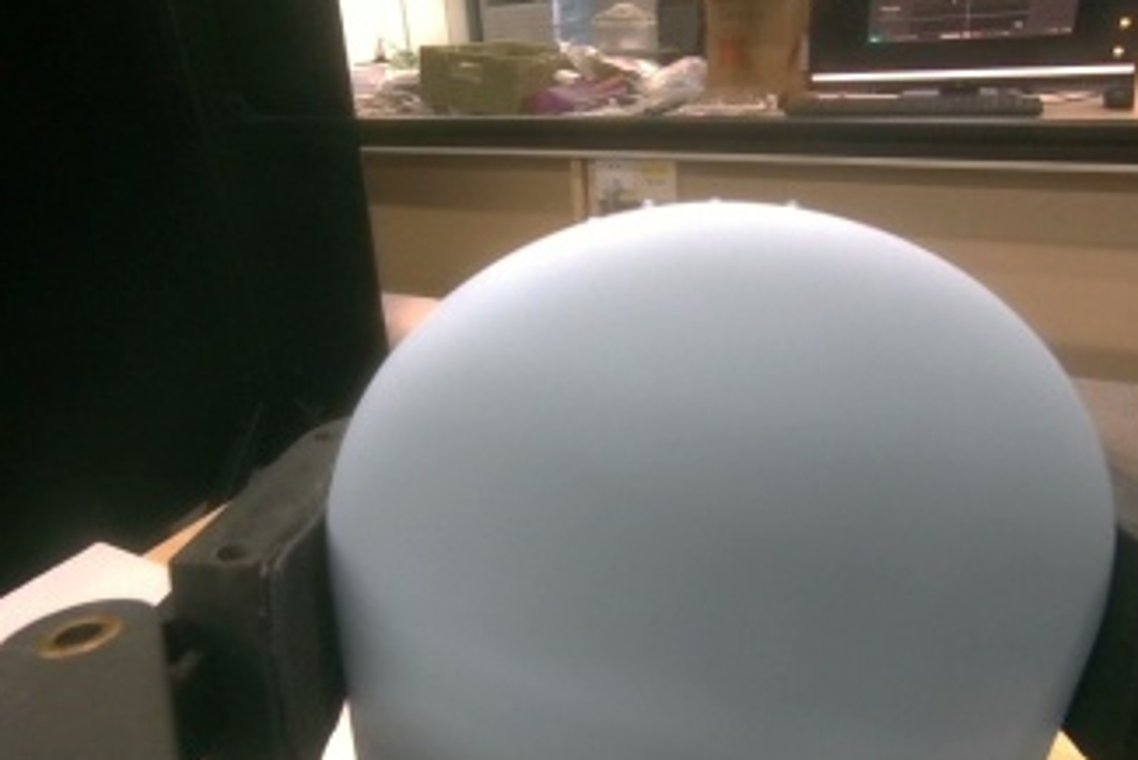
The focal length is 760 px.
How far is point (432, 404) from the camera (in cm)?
7.0
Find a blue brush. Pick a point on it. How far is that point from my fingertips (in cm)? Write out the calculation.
Where the fingertips would meet: at (668, 447), depth ≈ 11.2 cm
Blue brush: at (723, 509), depth ≈ 6.4 cm
Forward = object depth − fingertip depth = 6.4 − 11.2 = -4.8 cm
Right of the fingertips ≈ 0.1 cm
Down from the fingertips ≈ 0.2 cm
Total distance = √(forward² + right² + down²) = √((-4.8)² + 0.1² + 0.2²) = 4.8 cm
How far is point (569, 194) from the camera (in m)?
1.652
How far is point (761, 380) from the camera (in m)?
0.064
